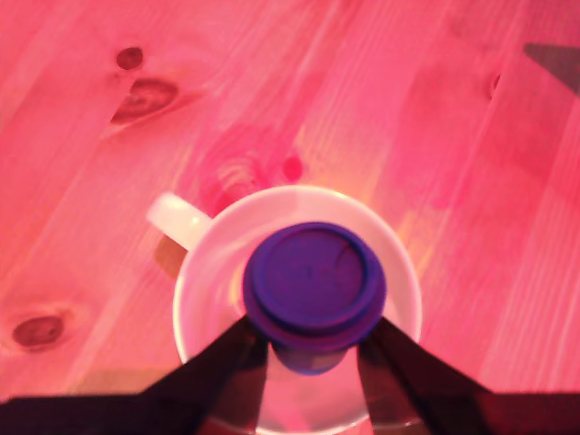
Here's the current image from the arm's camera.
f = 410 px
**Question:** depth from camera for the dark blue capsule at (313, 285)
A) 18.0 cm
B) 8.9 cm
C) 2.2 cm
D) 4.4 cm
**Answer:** B

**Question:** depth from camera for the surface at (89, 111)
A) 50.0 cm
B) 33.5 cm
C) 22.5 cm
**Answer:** C

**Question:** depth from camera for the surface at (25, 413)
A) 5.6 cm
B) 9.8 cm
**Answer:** A

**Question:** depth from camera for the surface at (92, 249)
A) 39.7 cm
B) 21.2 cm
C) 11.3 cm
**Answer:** B

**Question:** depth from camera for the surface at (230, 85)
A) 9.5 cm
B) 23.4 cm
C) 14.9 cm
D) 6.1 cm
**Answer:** B

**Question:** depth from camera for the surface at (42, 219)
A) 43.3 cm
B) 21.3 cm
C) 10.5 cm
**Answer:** B

